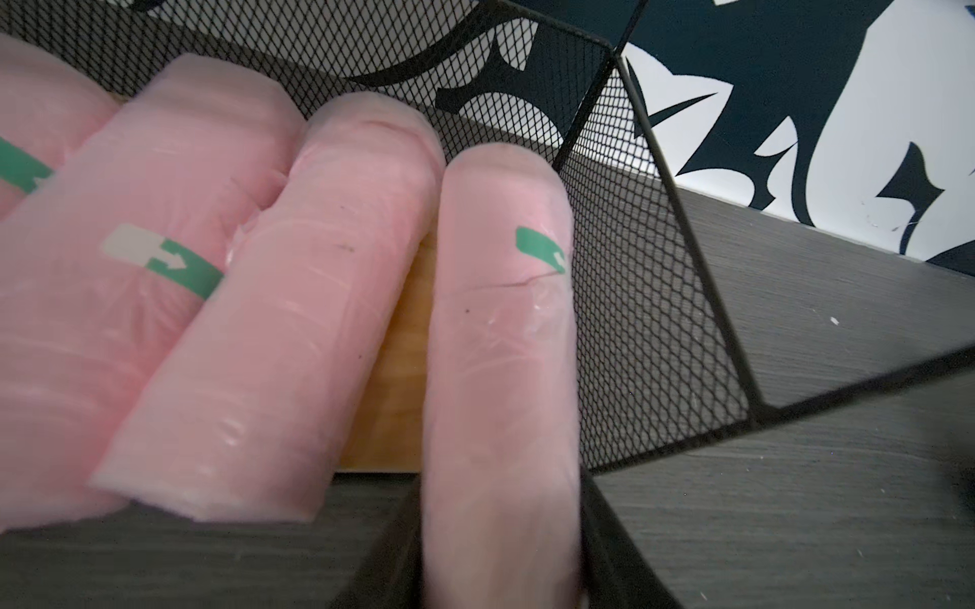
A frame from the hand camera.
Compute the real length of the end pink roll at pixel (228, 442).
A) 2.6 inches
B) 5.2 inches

B)

